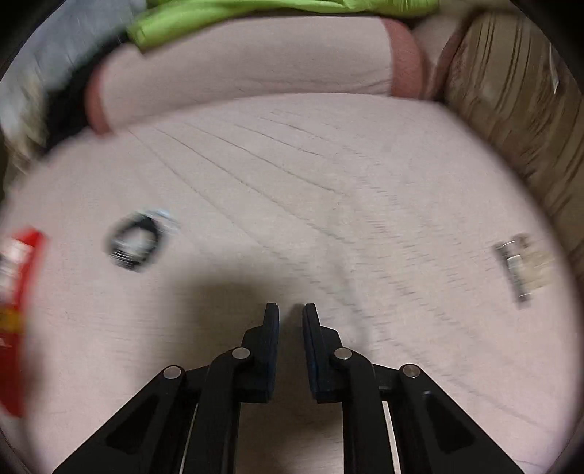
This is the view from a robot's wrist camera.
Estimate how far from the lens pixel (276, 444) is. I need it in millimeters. 93
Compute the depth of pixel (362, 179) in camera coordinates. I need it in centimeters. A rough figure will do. 19
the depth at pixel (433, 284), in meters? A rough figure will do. 0.14
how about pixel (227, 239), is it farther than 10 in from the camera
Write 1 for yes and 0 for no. 0
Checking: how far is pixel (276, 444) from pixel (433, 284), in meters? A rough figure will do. 0.15
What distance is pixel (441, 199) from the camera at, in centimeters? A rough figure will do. 18
